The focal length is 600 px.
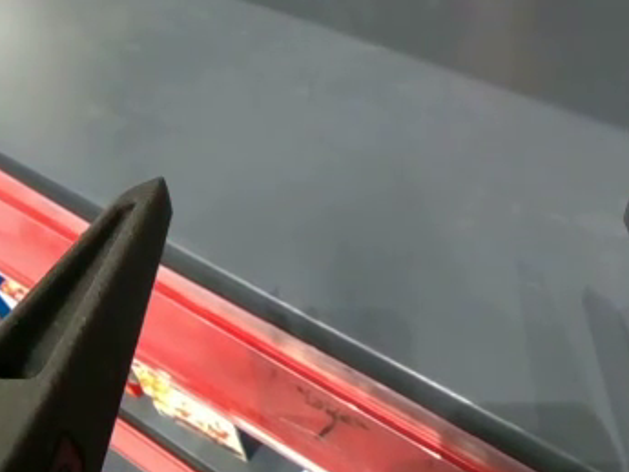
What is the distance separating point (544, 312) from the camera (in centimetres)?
21.4

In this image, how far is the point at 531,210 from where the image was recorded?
0.244 metres

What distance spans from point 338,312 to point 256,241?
48 mm

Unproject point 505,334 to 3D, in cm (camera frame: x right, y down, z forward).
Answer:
(6.9, 3.5, 21.1)

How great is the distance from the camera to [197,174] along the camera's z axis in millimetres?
271

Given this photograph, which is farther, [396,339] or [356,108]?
[356,108]

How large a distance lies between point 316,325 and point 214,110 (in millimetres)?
136

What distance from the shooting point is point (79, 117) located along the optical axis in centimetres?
29.9

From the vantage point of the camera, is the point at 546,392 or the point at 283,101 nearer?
the point at 546,392

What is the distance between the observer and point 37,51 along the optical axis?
33.7 centimetres

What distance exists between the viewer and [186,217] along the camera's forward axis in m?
0.254

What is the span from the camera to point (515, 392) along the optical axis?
196 mm

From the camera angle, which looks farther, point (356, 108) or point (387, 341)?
point (356, 108)

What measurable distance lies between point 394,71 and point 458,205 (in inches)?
3.77

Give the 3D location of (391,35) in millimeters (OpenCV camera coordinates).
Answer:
(43, -111, 325)

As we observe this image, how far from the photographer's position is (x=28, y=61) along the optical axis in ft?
1.087

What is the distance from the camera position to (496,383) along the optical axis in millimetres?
199

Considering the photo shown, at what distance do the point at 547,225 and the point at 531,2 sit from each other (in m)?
0.168

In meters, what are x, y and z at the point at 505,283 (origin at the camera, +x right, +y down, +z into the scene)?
(0.073, 0.018, 0.223)

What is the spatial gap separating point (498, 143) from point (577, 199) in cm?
4.5

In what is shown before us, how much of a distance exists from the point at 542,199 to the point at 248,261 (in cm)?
12.5
